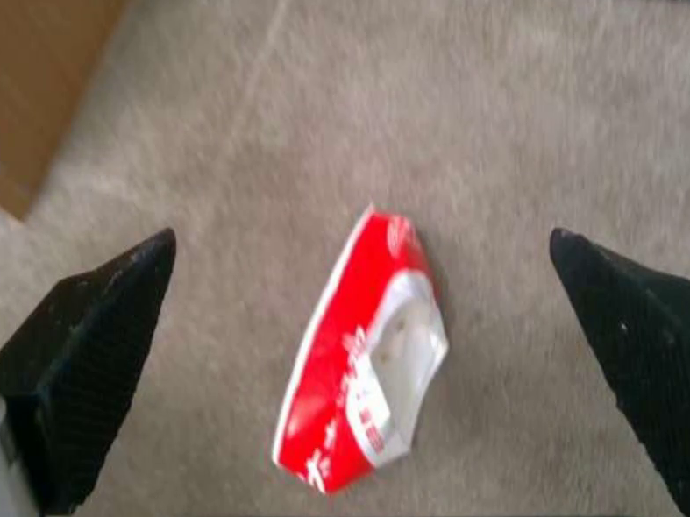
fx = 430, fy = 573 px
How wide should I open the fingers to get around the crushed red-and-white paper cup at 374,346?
I'd say 0.091 meters.

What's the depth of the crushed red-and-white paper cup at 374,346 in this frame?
The camera is 0.278 meters from the crushed red-and-white paper cup at 374,346.

